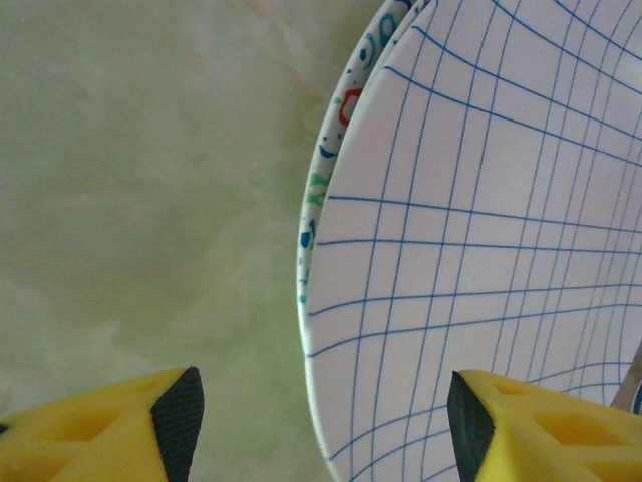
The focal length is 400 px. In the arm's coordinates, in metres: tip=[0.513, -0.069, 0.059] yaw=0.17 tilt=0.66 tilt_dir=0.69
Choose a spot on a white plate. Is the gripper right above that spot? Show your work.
White plate: at (479, 230)
Spot straight below the gripper: (258, 311)
Offset right in the picture ≈ 0.084 m
Offset up in the picture ≈ 0.022 m
Picture right, in the arm's axes = (cos(yaw), sin(yaw)) = (cos(0.17), sin(0.17)) = (0.986, 0.169)
Picture up, in the arm's axes = (-sin(yaw), cos(yaw)) = (-0.169, 0.986)
Move = offset right × picture right + offset up × picture up = 0.084 × (0.986, 0.169) + 0.022 × (-0.169, 0.986) = (0.079, 0.036) m
Goal = tip + move = (0.513, -0.069) + (0.079, 0.036) = (0.592, -0.033) m
Length of the move = √(0.079² + 0.036²) = 0.087 m
Lined up (within 0.02 m)? 0.087 ≥ 0.02, so no
